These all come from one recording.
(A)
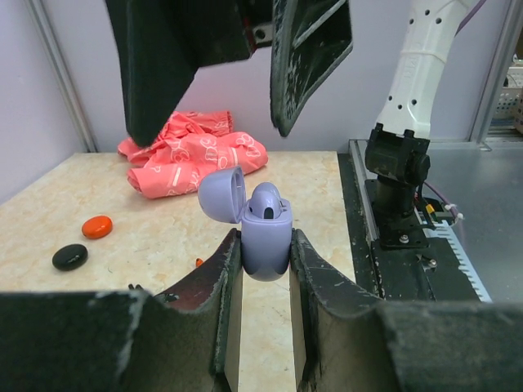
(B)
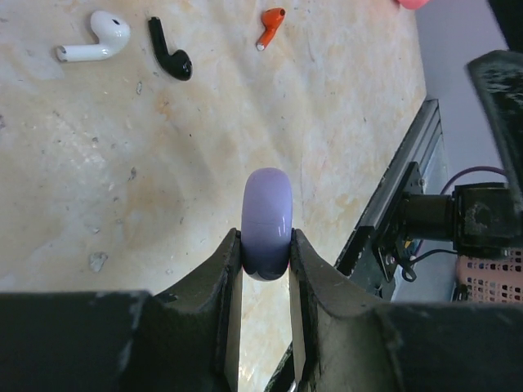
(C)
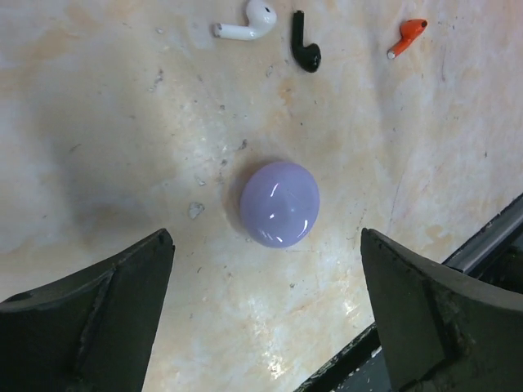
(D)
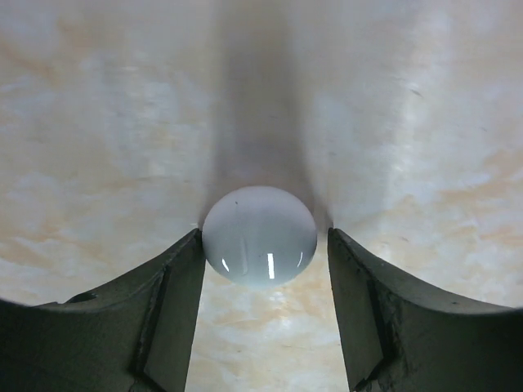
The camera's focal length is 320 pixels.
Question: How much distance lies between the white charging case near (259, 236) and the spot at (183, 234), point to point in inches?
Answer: 1.7

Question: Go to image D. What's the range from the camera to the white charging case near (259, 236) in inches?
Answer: 5.0

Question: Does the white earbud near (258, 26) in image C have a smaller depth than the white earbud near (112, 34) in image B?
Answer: Nope.

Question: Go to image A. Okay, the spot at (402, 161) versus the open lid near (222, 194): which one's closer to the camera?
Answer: open lid near (222, 194)

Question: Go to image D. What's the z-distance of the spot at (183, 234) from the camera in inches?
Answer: 6.0

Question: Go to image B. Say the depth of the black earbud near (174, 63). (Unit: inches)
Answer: 6.4

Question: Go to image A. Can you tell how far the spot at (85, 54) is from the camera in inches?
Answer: 31.1

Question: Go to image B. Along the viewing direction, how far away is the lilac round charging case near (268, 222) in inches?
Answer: 4.7

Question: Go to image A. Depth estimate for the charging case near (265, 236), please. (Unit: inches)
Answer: 4.6

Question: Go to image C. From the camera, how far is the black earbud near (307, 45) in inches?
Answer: 7.2

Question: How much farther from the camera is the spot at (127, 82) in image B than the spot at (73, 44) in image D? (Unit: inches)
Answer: 1.7

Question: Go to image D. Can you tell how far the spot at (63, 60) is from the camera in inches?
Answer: 4.4

